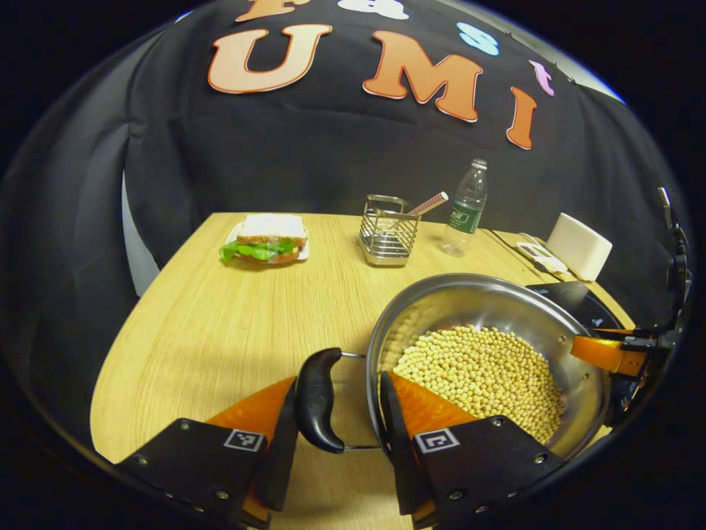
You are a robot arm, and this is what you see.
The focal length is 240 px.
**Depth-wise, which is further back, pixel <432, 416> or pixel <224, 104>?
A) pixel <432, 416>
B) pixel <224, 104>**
B

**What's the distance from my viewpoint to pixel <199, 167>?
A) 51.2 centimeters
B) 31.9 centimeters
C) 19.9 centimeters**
A

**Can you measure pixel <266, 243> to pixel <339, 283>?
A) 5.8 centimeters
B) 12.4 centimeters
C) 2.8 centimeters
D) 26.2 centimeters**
B

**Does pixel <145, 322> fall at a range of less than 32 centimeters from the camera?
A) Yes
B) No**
A

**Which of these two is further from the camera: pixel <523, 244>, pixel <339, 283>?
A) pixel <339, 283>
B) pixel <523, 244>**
B

